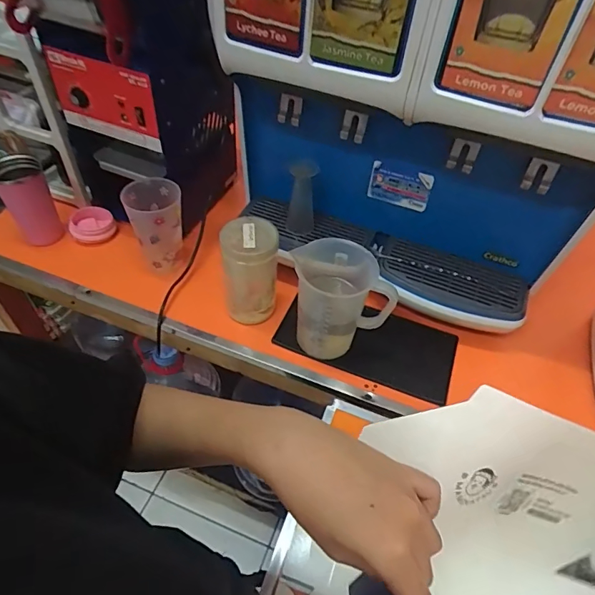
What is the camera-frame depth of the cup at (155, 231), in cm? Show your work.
Edges: (133, 181), (171, 271)
True size parallel to the image plane ≈ 17.5 cm
Apparent size = sqrt((171 - 133)^2 + (271 - 181)^2) = 98 px
Focal length ≈ 440 px
Depth = focal length * true size / apparent size = 440 * 17.5 / 98 = 78.6 cm
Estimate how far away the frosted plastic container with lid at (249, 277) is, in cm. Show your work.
Edges: (248, 216), (248, 325)
True size parallel to the image plane ≈ 17.9 cm
Apparent size = 325 - 216 = 109 px
Depth = focal length * true size / apparent size = 440 * 17.9 / 109 = 72.3 cm
